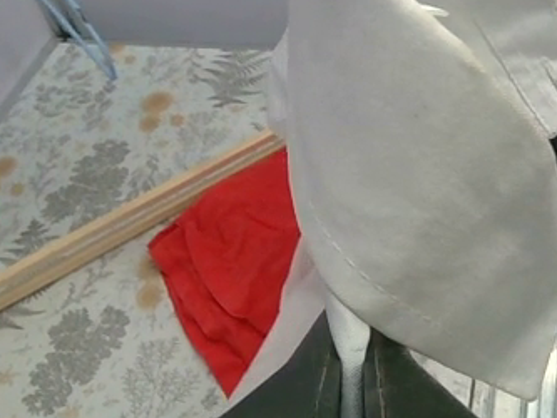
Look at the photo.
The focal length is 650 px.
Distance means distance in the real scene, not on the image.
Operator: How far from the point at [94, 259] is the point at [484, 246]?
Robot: About 71.8 cm
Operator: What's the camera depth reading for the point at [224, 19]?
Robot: About 102.9 cm
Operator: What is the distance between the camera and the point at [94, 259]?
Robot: About 78.3 cm
